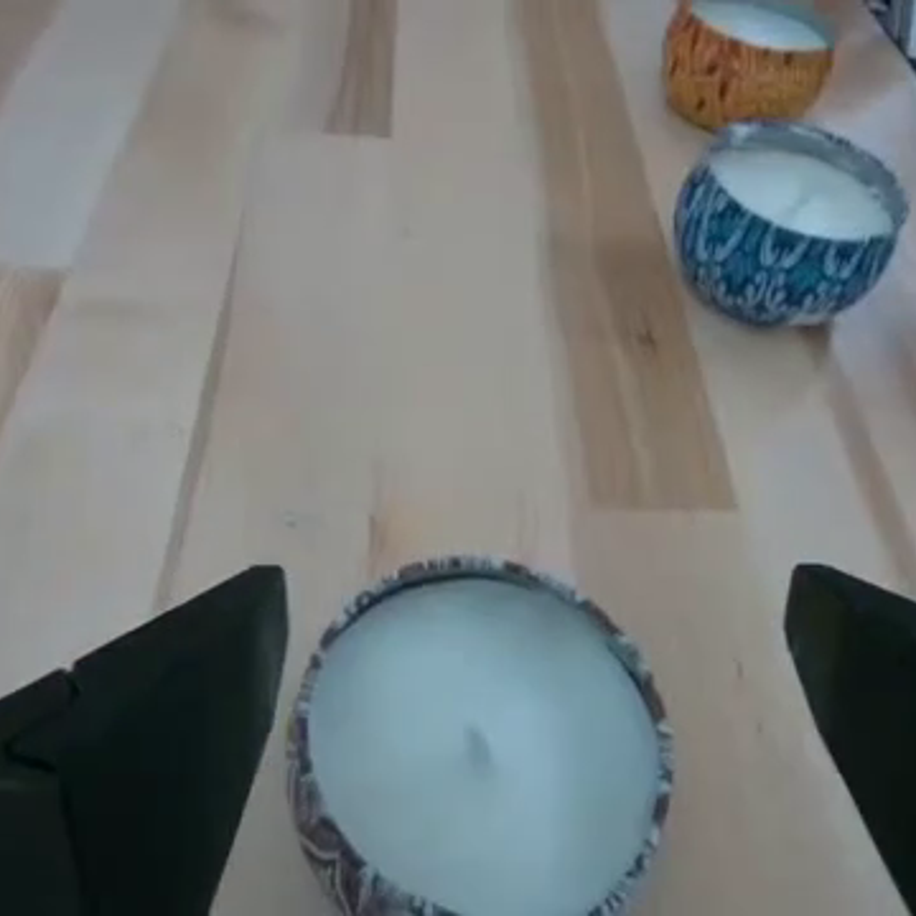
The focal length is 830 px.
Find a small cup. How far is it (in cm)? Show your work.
Location: (749, 49)
Edges: (665, 64), (830, 64)
Size in pixels = 830 - 665 = 165 px
Actual size ~ 5.6 cm
Distance = focal length * actual size / size in pixels = 830 * 5.6 / 165 = 28.2 cm
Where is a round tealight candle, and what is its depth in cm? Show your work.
Location: (787, 187)
Edges: (709, 162), (890, 223)
Size in pixels = sqrt((890 - 709)**2 + (223 - 162)**2) = 191 px
Actual size ~ 5.1 cm
Distance = focal length * actual size / size in pixels = 830 * 5.1 / 191 = 22.2 cm
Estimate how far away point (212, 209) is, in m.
0.244
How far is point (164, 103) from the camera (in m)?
0.276
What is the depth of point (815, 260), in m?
0.213
